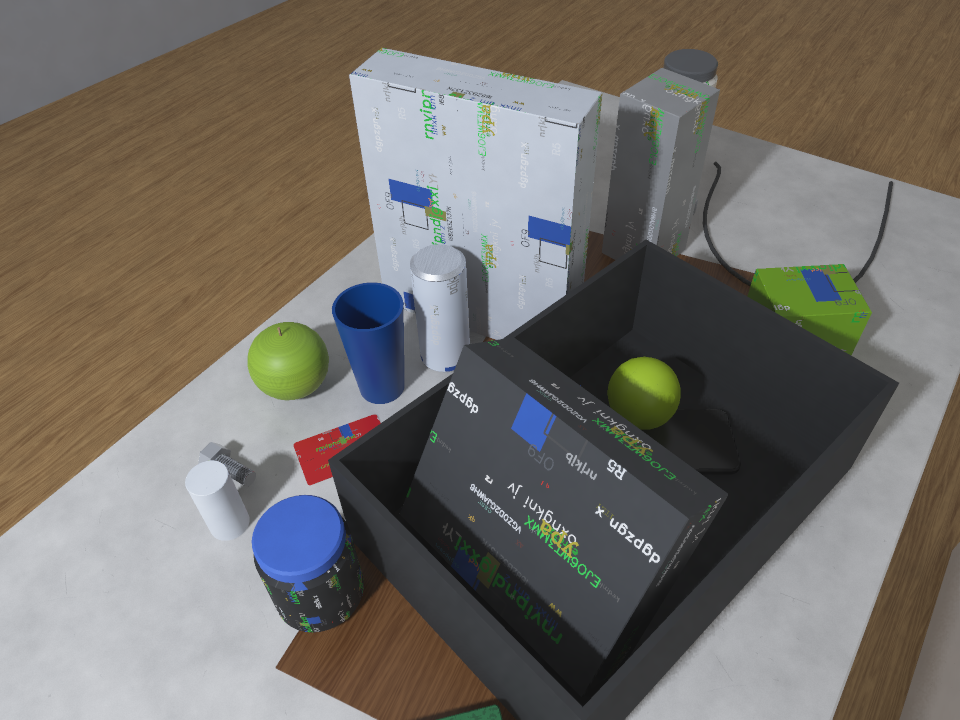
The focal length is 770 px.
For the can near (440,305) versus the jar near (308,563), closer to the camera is the jar.
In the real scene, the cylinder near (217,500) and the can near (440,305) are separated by 26.4 centimetres, point to point.
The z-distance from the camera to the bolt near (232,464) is 71.1 centimetres.
